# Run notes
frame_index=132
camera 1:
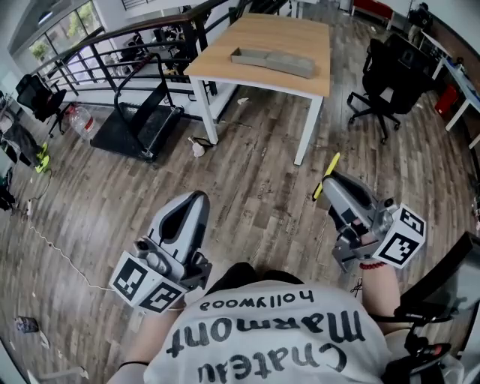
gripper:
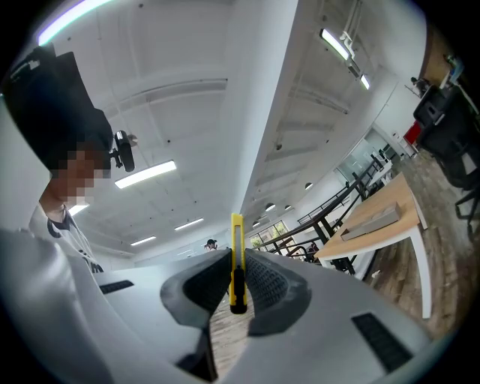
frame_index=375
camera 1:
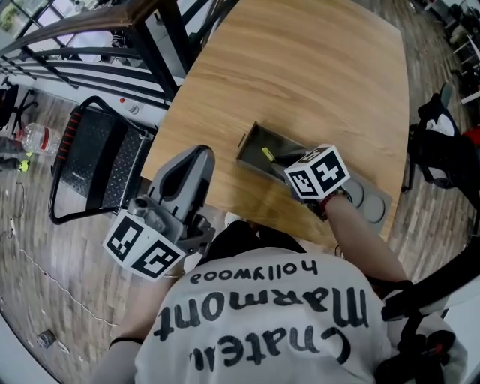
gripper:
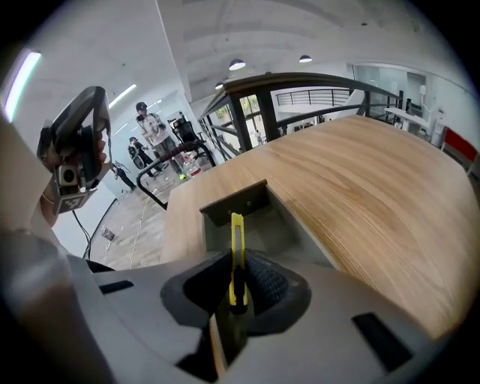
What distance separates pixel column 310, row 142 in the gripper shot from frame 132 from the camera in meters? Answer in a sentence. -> From where the picture was taken, pixel column 310, row 142 in the gripper shot from frame 132 is about 4.72 metres away.
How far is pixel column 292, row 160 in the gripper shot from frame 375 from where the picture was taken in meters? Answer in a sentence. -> Along the camera's viewing axis, pixel column 292, row 160 in the gripper shot from frame 375 is 0.29 metres out.
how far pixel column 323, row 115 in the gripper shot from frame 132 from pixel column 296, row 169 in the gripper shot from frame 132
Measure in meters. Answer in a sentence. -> A straight line from pixel column 323, row 115 in the gripper shot from frame 132 to pixel column 296, row 169 in the gripper shot from frame 132 would be 3.36 metres long.
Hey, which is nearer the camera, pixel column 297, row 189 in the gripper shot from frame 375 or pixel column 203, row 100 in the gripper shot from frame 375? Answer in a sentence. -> Between pixel column 297, row 189 in the gripper shot from frame 375 and pixel column 203, row 100 in the gripper shot from frame 375, the one that comes first in depth is pixel column 297, row 189 in the gripper shot from frame 375.
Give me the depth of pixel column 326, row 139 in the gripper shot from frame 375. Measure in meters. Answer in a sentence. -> In camera coordinates, pixel column 326, row 139 in the gripper shot from frame 375 has a depth of 0.32 metres.
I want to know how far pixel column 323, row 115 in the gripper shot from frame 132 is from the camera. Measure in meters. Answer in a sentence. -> Pixel column 323, row 115 in the gripper shot from frame 132 is at a depth of 3.36 metres.
